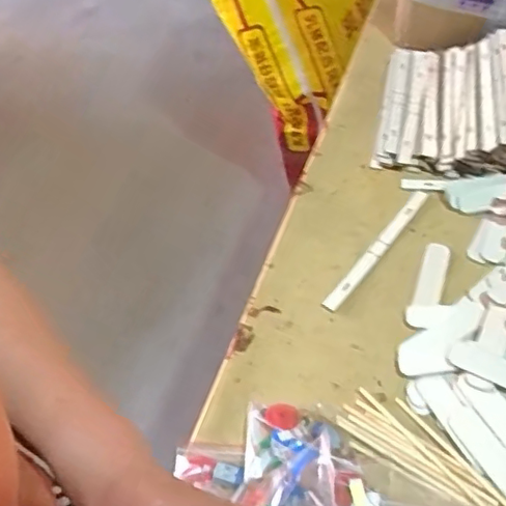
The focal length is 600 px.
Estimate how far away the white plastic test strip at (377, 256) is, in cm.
66.9
